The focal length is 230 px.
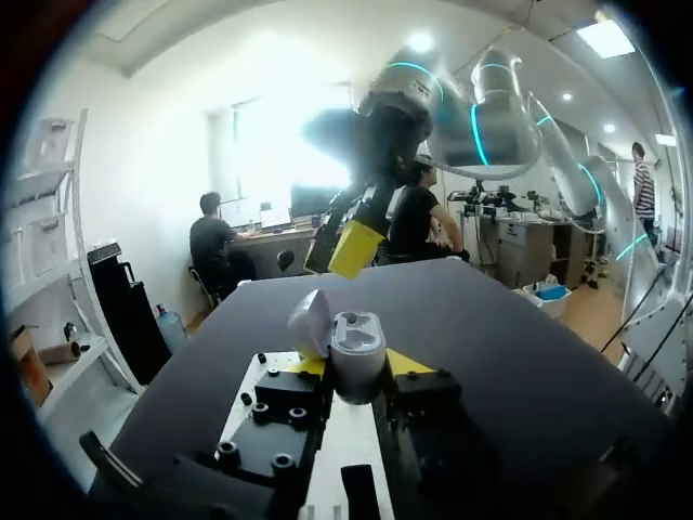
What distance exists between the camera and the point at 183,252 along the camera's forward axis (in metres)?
1.872

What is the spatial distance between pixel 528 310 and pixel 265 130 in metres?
3.157

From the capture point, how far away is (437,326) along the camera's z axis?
13.21 inches

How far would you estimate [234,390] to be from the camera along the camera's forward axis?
0.227 m

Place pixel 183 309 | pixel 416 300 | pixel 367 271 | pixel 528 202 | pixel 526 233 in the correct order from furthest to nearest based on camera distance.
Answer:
pixel 528 202 → pixel 183 309 → pixel 526 233 → pixel 367 271 → pixel 416 300

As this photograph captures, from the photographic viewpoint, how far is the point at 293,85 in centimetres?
212.0

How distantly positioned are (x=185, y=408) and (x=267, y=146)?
3.013 meters

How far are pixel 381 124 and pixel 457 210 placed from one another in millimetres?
2636

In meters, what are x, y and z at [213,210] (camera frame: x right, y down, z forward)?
(-1.384, -0.527, 1.854)

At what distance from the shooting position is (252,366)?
0.885 feet

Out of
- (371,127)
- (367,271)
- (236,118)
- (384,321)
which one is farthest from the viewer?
(236,118)

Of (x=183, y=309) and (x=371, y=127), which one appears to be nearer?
(x=371, y=127)

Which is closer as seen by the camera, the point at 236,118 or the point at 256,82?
the point at 256,82

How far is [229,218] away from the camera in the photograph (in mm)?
2371

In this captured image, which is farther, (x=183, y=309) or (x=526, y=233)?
(x=183, y=309)

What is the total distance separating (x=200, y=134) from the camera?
206.0cm

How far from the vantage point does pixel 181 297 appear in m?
1.768

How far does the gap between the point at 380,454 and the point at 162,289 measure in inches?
88.59

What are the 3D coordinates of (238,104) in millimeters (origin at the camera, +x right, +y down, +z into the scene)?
(-1612, -2194, 2229)

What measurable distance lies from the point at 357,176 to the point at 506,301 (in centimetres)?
36.3

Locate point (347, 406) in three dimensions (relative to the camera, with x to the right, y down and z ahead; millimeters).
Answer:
(-10, 146, 202)

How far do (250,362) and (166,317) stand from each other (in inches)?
61.78

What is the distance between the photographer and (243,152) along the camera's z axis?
2487mm
